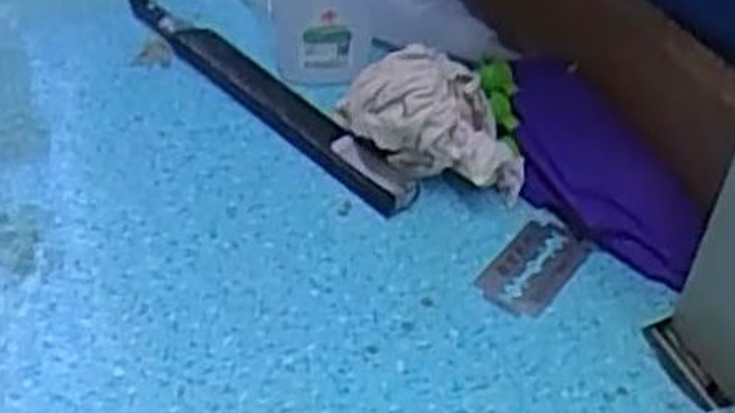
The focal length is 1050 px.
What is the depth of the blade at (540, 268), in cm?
32.9
